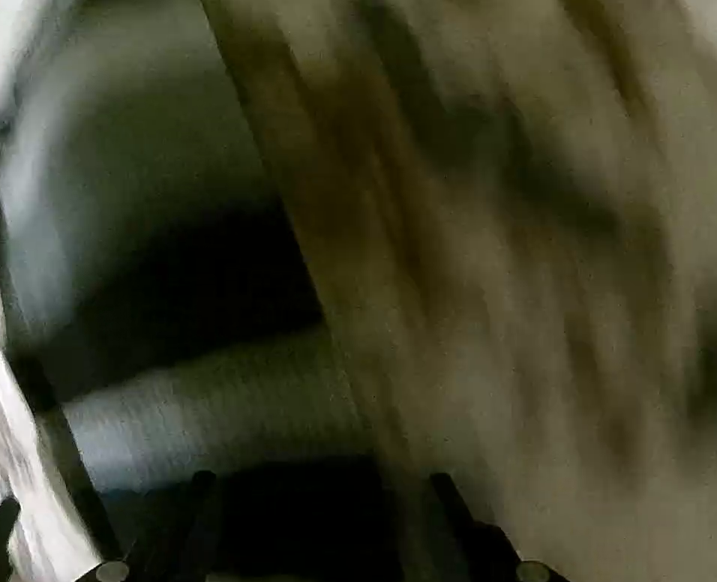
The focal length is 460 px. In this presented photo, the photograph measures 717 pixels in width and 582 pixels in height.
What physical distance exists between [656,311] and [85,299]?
8.41 inches

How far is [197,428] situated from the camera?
15.6 centimetres

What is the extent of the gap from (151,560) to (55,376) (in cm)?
18.5

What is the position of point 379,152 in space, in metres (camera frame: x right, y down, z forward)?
(0.006, -0.036, 0.117)

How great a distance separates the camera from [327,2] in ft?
0.391

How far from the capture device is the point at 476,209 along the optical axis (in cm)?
10.6

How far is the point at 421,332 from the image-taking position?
115 millimetres

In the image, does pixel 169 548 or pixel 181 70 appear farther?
pixel 181 70

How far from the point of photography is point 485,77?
0.102 m

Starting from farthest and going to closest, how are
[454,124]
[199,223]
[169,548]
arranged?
[199,223]
[454,124]
[169,548]

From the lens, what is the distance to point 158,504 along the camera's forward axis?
174 millimetres

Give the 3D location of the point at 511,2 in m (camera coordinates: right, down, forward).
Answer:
(0.039, -0.074, 0.095)

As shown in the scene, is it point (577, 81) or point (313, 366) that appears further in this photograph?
point (313, 366)

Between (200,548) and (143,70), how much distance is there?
0.173 metres

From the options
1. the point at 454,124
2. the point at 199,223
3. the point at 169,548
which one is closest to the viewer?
the point at 169,548

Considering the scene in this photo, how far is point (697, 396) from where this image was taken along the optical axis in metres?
0.082

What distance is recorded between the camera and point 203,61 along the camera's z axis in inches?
5.61

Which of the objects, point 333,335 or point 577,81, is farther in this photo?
point 333,335

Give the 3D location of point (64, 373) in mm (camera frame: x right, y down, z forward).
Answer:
(-152, 38, 201)

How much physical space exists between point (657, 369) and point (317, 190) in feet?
0.321

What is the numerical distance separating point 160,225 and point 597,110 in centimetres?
14.3

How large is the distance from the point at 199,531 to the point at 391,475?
0.056 meters

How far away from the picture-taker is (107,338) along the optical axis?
0.178 metres
